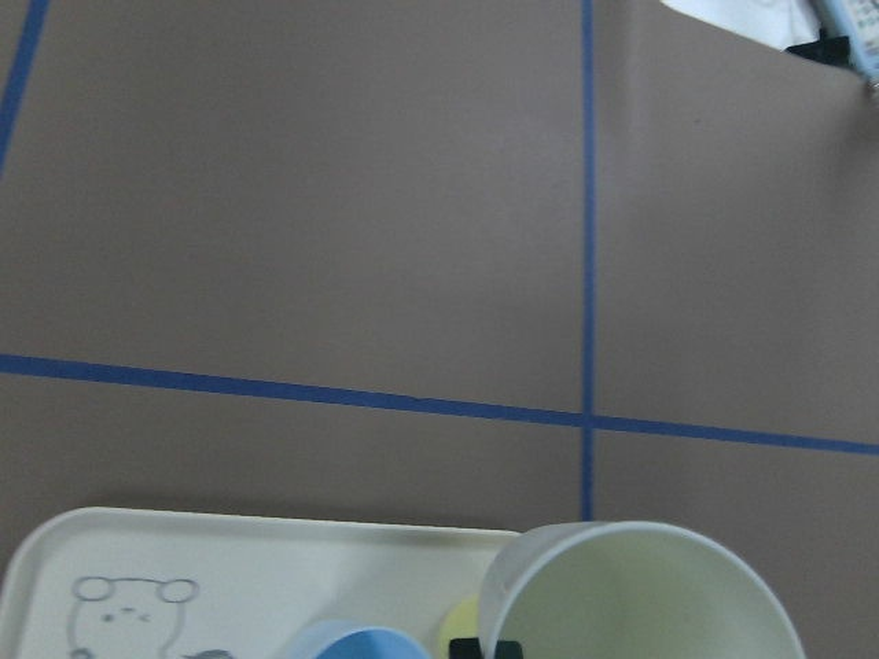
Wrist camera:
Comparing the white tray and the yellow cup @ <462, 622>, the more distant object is the yellow cup.
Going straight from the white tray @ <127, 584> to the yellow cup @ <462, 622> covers 192 millimeters.
